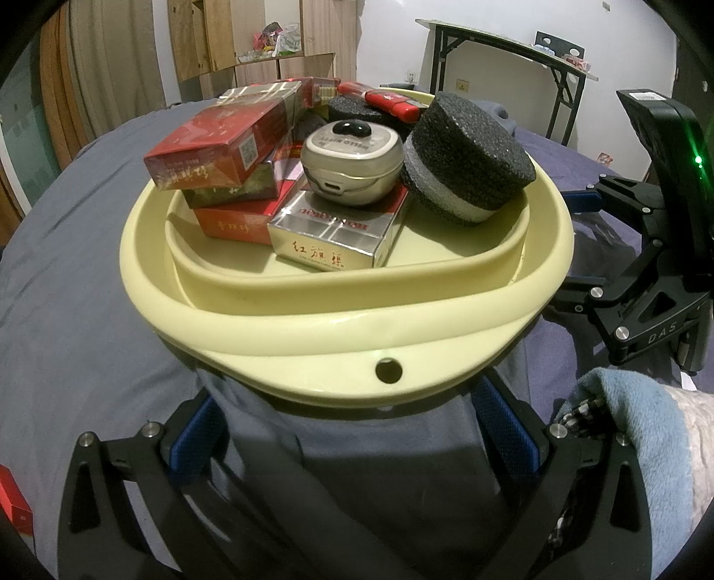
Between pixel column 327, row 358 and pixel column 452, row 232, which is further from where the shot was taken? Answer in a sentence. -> Pixel column 452, row 232 is further away.
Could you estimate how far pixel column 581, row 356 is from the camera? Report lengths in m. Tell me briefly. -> 0.096m or so.
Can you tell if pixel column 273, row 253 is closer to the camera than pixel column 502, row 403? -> No.
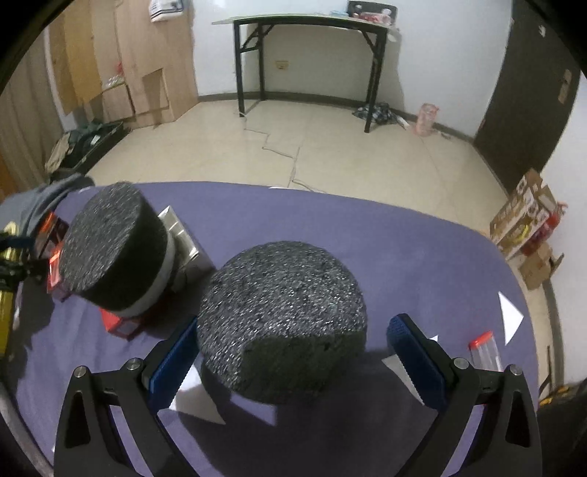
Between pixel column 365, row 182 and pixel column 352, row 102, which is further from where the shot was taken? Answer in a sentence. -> Pixel column 352, row 102 is further away.
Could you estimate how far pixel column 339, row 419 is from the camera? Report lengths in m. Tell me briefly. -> 0.097m or so.
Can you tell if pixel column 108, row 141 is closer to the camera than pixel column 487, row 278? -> No.
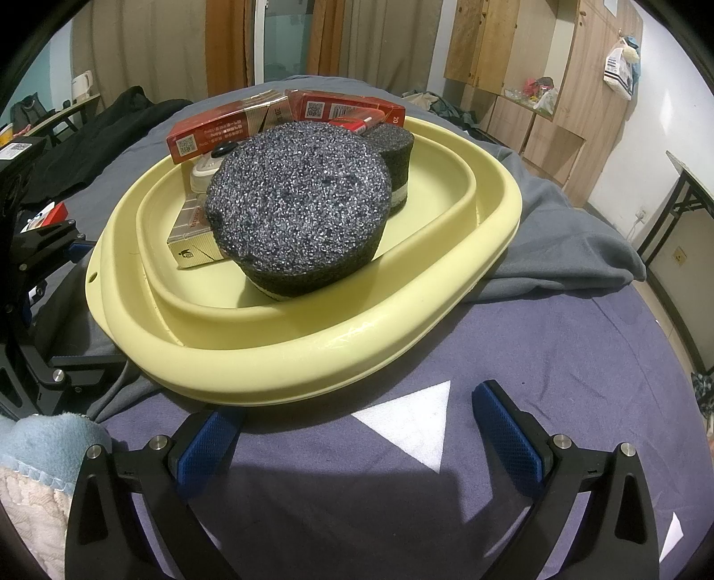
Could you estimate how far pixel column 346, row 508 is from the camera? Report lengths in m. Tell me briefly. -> 0.068m or so.
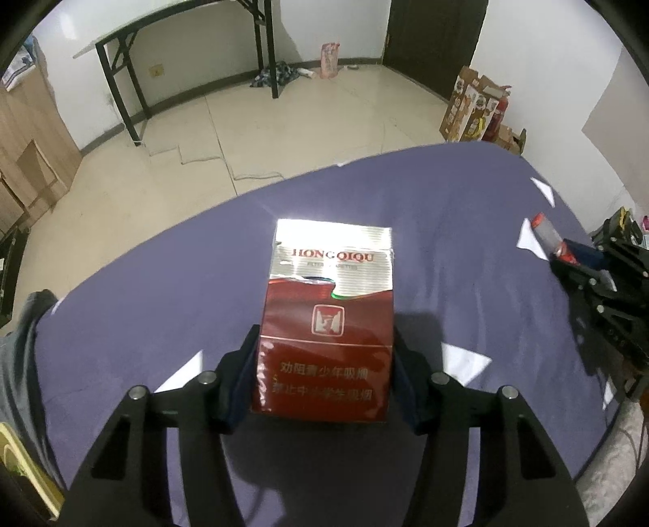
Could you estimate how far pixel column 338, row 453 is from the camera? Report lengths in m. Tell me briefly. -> 0.097m or so.
